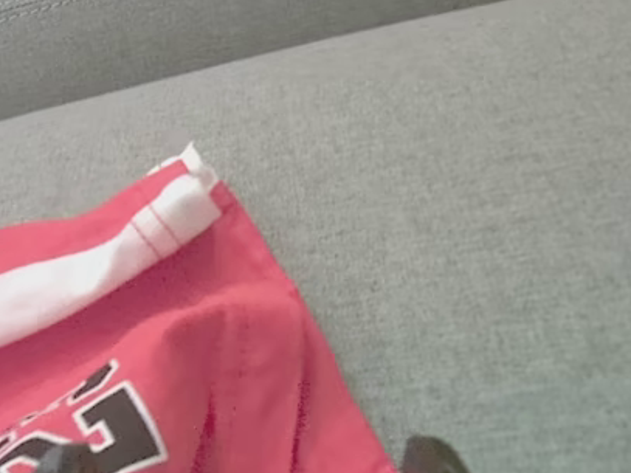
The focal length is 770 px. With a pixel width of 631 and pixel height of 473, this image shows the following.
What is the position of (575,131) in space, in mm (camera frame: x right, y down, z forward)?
(69, -27, 222)

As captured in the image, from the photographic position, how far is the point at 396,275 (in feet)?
0.617

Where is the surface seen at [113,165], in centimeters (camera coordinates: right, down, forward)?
(-6.4, -2.2, 24.7)

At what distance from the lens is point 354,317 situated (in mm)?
179

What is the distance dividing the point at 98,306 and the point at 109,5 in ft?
1.072

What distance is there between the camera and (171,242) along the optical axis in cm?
17.8

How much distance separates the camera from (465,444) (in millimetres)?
151

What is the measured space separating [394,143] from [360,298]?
0.061m

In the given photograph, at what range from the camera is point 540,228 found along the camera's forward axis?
0.193m

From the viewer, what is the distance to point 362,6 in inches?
18.46

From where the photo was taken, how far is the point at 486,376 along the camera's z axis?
0.162 meters

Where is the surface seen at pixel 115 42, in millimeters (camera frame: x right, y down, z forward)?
(-116, -110, 464)

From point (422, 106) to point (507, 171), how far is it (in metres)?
0.041

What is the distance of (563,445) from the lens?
148 millimetres

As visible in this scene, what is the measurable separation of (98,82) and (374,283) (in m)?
0.332

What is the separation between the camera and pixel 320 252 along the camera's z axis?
7.79 inches

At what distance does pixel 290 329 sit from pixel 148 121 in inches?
5.32
